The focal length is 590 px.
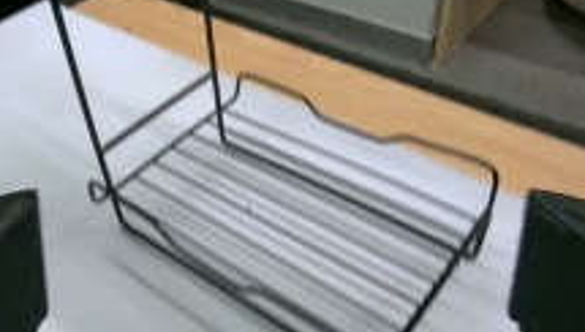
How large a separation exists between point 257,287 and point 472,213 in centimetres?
14.7

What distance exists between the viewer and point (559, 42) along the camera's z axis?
1.687 metres

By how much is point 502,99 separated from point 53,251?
133.0cm

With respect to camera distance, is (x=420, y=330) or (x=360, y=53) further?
(x=360, y=53)

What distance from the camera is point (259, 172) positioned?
42.2cm

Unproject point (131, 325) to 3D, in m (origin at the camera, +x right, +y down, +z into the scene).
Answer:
(-0.092, 0.091, 0.328)

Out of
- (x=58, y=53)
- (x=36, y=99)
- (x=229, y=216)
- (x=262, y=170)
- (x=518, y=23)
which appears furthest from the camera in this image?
(x=518, y=23)

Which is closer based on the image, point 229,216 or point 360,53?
point 229,216

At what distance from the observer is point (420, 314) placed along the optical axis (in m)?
0.284

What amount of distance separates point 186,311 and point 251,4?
1586 millimetres

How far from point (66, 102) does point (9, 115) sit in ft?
0.162

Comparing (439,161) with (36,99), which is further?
(36,99)

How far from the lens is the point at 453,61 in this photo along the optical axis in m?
1.643

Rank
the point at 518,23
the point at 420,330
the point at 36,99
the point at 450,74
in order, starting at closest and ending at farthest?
1. the point at 420,330
2. the point at 36,99
3. the point at 450,74
4. the point at 518,23

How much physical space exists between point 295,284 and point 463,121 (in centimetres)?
22.4

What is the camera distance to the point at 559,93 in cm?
151.5

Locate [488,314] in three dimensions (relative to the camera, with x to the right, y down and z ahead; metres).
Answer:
(0.106, 0.081, 0.335)

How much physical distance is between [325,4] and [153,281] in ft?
4.804

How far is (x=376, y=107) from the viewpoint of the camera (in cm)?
50.9

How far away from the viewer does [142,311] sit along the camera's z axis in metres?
0.334

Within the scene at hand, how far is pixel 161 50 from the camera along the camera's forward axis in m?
0.552

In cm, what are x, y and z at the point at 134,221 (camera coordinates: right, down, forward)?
(-10.6, 3.8, 38.9)

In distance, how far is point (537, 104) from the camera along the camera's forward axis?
1.488 meters
